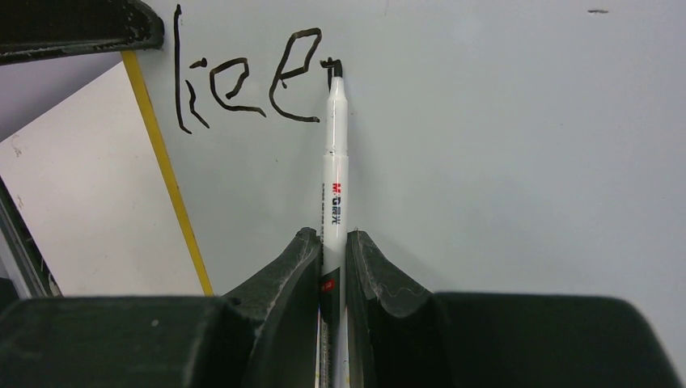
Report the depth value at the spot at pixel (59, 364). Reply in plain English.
2.8 cm from the camera.
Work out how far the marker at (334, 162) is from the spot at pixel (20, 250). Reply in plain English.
Around 40.7 cm, point to point.
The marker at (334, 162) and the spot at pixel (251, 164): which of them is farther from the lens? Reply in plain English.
It would be the spot at pixel (251, 164).
